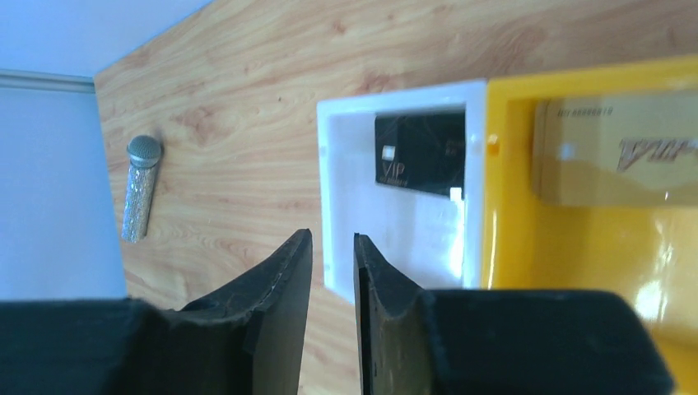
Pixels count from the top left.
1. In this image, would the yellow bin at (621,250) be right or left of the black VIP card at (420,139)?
right
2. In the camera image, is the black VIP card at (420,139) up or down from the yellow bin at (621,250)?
up
